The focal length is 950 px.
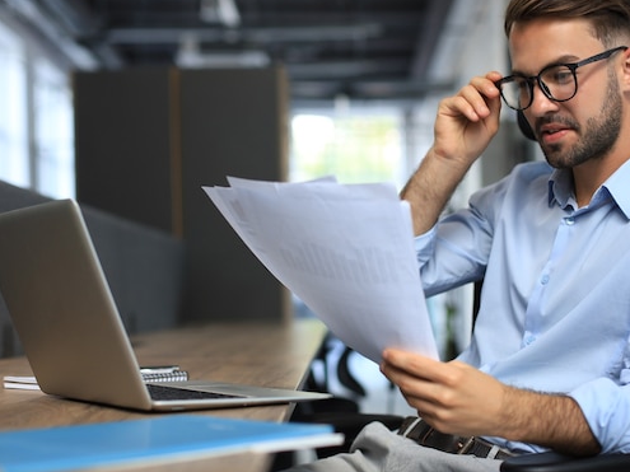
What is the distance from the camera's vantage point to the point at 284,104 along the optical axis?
493 cm

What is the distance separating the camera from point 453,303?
8.11m

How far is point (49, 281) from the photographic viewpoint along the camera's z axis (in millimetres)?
1148

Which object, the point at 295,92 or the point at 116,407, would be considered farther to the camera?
the point at 295,92

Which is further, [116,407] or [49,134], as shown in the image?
[49,134]

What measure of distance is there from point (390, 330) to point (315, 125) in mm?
14533

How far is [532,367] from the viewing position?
4.77ft

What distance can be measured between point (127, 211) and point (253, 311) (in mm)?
821

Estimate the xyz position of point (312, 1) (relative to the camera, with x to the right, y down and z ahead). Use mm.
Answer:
(-29, -2659, 10814)

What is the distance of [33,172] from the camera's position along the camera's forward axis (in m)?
10.8

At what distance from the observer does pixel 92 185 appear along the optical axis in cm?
488

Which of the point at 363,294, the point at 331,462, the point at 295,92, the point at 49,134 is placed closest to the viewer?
the point at 363,294

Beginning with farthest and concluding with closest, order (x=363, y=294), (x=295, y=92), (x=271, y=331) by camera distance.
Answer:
1. (x=295, y=92)
2. (x=271, y=331)
3. (x=363, y=294)

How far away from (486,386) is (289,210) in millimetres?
314

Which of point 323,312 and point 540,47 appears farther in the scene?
point 540,47

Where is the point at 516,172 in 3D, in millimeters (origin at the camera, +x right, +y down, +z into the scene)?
(361, -114, 1704)

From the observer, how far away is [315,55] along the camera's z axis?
12807 millimetres

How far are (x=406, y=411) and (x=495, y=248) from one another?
12.5 feet

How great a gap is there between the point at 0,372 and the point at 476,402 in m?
1.00

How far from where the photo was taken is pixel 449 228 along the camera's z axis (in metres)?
1.73

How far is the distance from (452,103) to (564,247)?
12.6 inches

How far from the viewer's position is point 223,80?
494cm

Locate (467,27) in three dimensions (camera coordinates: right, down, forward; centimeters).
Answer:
(167, -228, 1036)
